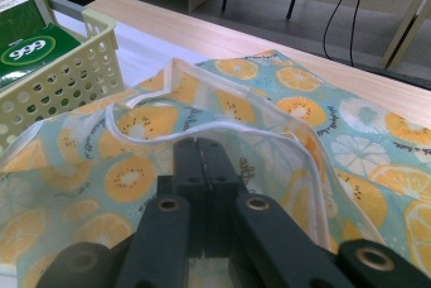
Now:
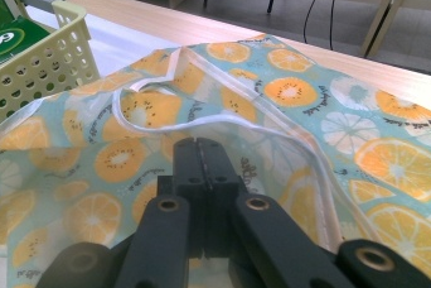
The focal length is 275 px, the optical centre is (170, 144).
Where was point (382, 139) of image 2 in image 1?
[392, 165]
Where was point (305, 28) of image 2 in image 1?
[325, 37]
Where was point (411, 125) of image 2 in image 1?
[421, 151]
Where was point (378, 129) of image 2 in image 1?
[388, 155]
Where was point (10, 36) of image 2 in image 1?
[42, 43]
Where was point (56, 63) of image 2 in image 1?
[84, 72]
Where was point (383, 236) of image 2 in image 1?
hidden
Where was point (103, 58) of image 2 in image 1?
[128, 66]
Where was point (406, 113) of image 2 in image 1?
[416, 137]
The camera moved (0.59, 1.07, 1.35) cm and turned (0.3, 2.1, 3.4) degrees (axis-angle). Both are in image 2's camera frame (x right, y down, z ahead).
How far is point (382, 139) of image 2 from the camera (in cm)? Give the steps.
Same point in image 1: (392, 165)
Lens distortion: small
With the camera's turn undone = (392, 165) rotated by (-0.3, -2.1, -3.4) degrees = (377, 153)
Shift in y = 153 − 139 = 14 px
Pixels from centre = 153 − 144 = 9 px
Depth = (focal length × move down − pixels from centre × move ahead) ÷ shift = (275 × 1.07 − 9 × 1.35) ÷ 14 = (294.25 − 12.15) ÷ 14 = 282.1 ÷ 14 = 20.2 cm
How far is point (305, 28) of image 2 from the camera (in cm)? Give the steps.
Same point in image 1: (325, 37)
Lens distortion: small
With the camera's turn undone = (325, 37) rotated by (-0.3, -2.1, -3.4) degrees = (305, 32)
Shift in y = 32 − 28 = 4 px, too small to triangulate
Estimated depth ≈ 144.6 cm
